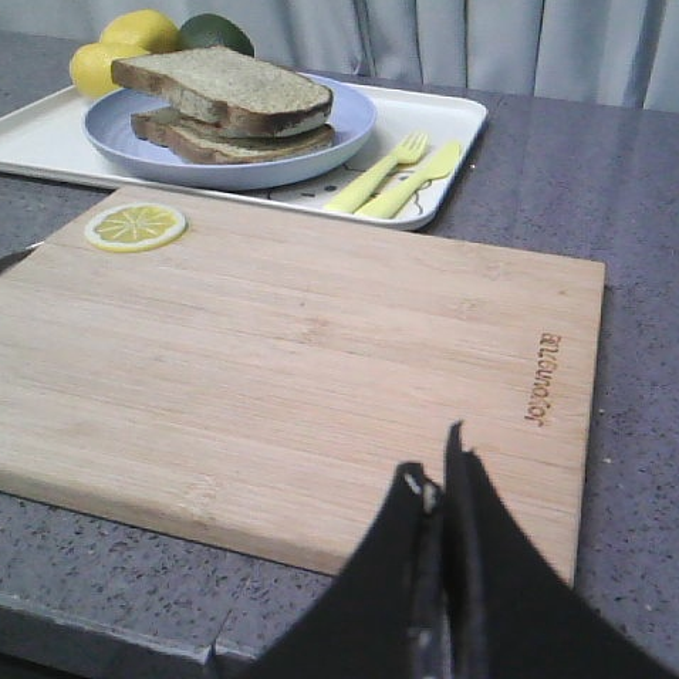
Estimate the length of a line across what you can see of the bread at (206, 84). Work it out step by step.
Actual size ≈ 15.4 cm
Endpoints: (128, 58), (321, 124)
Size in pixels = sqrt((321 - 128)^2 + (124 - 58)^2) = 204 px
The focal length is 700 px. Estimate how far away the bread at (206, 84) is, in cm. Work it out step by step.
Distance from the camera = focal length * actual size / size in pixels = 700 * 15.4 / 204 = 52.8 cm
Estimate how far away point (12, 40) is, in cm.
82.6
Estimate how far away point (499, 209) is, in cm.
52.4
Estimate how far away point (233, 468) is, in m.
0.286
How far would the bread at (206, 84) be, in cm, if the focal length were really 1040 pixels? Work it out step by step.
Distance from the camera = focal length * actual size / size in pixels = 1040 * 15.4 / 204 = 78.5 cm
